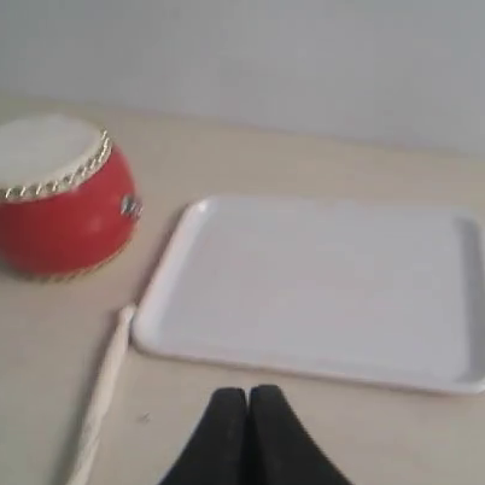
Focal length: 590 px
In the left-right direction, the white tray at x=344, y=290 is displaced from the claw by 3 inches right.
The drum is located 15 inches from the end effector's fingertips.
Looking down the gripper's axis, the fingertips are behind the white tray by 13 inches.
